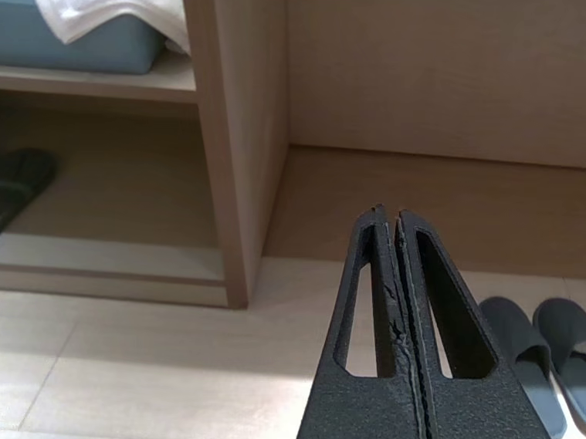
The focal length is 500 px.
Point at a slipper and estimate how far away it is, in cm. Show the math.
Position in the image: (524, 346)
Endpoints: (492, 298), (563, 414)
Size in the image = √((563 - 492)² + (414 - 298)²) = 136 px
Physical size ≈ 22.6 cm
Distance from the camera = focal length × physical size / size in the image = 500 × 22.6 / 136 = 83.1 cm
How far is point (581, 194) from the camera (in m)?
1.20
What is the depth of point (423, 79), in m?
1.14
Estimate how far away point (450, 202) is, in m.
1.15
